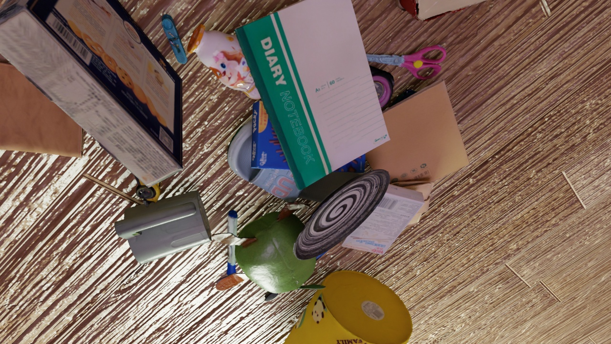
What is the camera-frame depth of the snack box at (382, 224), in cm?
74.8
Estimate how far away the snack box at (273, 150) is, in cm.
57.7
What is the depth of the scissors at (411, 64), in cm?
60.0
